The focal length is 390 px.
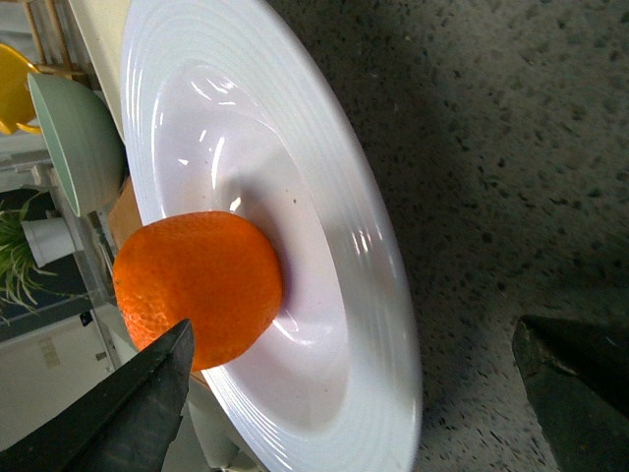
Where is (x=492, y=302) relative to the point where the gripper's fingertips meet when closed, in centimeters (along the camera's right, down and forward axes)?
(3.9, -0.6, 0.3)

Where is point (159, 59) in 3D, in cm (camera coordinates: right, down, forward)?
(-6.0, -7.1, 15.1)

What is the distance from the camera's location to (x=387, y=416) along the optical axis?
0.105 meters

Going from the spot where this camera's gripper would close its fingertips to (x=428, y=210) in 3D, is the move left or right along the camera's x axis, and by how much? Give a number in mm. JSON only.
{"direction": "right", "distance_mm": 24}

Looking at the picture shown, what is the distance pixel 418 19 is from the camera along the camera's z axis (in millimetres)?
93

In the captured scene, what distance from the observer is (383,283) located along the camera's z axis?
87 mm

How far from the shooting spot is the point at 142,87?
178 millimetres

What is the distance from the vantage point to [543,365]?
0.087 m

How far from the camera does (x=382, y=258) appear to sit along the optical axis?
8.5 cm

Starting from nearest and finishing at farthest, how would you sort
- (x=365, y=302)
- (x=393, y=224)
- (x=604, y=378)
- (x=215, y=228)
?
(x=604, y=378)
(x=365, y=302)
(x=393, y=224)
(x=215, y=228)

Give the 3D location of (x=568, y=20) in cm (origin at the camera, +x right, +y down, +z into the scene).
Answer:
(4.6, -4.0, 7.1)

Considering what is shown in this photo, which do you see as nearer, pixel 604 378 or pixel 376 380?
pixel 604 378

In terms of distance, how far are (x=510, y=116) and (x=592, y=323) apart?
0.049m

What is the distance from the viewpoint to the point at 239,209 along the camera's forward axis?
0.627ft

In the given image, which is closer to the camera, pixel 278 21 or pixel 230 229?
pixel 278 21

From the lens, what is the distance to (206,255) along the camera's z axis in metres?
0.157

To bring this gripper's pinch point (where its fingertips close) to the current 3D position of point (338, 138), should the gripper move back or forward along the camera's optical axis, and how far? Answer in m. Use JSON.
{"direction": "back", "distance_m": 0.018}

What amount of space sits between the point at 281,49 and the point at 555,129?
0.060 meters

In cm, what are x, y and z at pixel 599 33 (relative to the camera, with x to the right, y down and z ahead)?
(5.0, -3.6, 6.8)

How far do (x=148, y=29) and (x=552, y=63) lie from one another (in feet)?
0.436

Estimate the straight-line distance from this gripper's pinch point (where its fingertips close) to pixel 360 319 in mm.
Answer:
4

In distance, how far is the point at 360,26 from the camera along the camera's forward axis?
10.7cm

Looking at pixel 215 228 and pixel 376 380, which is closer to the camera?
pixel 376 380

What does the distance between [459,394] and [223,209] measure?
5.42 inches

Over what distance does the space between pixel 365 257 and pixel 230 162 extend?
111 mm

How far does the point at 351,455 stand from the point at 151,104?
0.169 meters

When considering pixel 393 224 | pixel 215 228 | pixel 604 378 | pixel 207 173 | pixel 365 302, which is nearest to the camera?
pixel 604 378
